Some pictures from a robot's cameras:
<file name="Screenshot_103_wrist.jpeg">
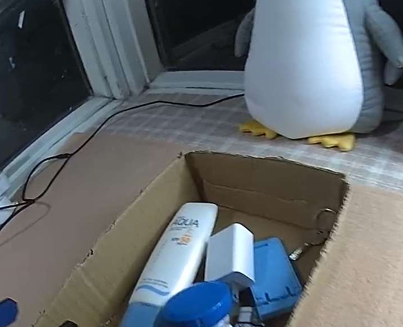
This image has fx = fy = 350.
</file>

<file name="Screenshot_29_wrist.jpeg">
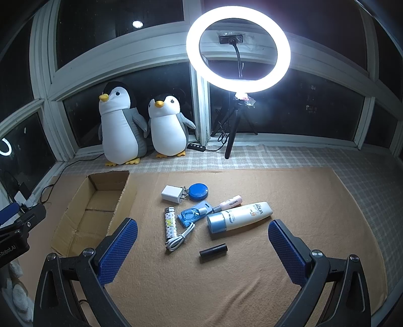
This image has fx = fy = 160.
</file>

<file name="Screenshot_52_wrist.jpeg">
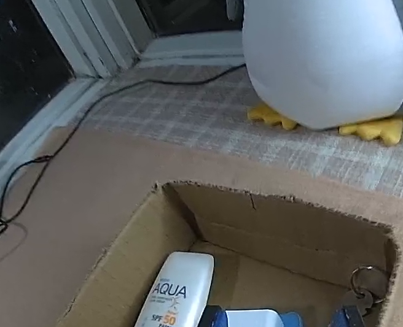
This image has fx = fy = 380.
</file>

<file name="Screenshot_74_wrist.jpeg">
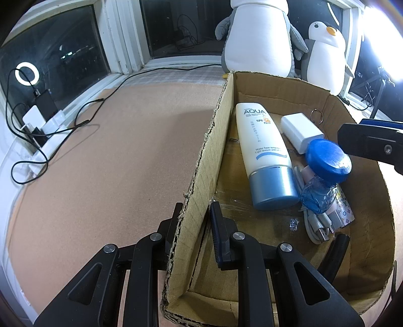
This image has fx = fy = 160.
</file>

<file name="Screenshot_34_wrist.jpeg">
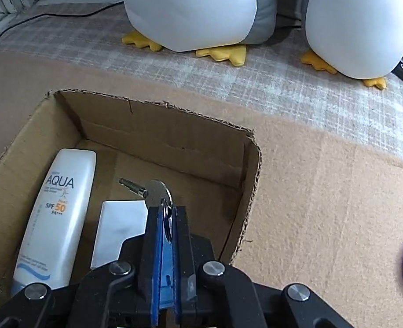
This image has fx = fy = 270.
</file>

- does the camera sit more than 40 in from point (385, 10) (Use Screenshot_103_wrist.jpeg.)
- No.
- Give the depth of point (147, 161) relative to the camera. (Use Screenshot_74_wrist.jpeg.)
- 7.0 in.
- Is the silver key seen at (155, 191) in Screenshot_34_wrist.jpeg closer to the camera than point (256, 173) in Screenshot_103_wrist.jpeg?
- Yes.
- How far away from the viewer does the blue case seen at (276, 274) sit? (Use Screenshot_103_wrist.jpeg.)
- 9.9 in.
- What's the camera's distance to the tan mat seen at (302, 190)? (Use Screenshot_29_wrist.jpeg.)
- 14.7 in.
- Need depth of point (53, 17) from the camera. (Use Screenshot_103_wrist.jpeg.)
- 24.4 in.
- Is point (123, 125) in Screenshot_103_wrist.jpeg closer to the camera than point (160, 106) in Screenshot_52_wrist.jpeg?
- No.
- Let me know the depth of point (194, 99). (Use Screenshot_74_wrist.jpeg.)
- 10.2 in.
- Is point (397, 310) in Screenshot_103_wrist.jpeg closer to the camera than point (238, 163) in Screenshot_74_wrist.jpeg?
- No.
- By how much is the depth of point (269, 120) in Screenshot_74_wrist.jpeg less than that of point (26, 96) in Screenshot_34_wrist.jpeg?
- 4.7 in.
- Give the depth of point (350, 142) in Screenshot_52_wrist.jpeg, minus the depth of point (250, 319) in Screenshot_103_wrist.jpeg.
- 3.1 in.
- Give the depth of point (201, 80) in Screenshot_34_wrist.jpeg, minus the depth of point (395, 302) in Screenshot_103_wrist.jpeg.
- 2.1 in.
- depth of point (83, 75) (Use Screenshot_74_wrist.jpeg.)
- 12.5 in.
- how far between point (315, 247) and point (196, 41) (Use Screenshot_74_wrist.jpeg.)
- 22.3 in.
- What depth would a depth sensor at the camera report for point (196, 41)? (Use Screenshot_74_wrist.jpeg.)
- 14.9 in.
